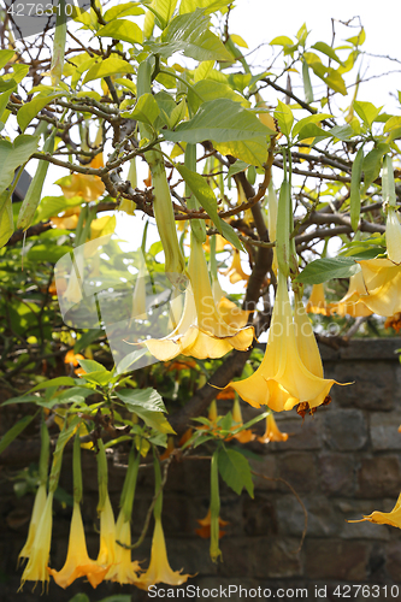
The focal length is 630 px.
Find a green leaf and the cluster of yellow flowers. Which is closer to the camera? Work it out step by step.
Green leaf: at (219, 124), depth ≈ 63.1 cm
Cluster of yellow flowers: at (108, 530), depth ≈ 123.6 cm
Depths: 63.1 < 123.6
Closer to the camera: green leaf
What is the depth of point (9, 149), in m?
0.618
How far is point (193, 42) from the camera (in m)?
0.702
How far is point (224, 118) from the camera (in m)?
0.630
